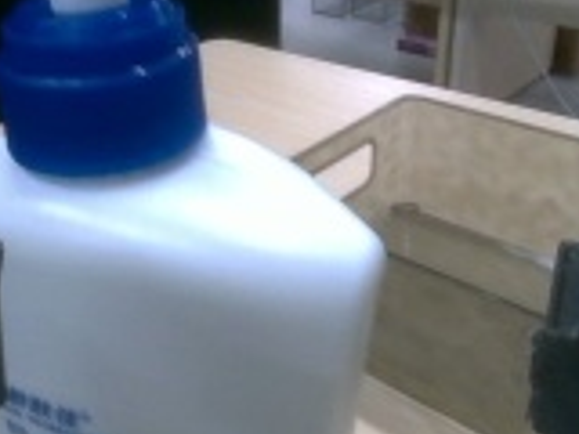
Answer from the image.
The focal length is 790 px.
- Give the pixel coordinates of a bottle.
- column 193, row 377
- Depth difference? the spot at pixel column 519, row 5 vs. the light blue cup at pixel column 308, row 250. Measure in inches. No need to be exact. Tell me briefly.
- I don't see the light blue cup anywhere in the frame.
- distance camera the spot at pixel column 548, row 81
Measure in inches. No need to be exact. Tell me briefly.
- It's about 89 inches away.
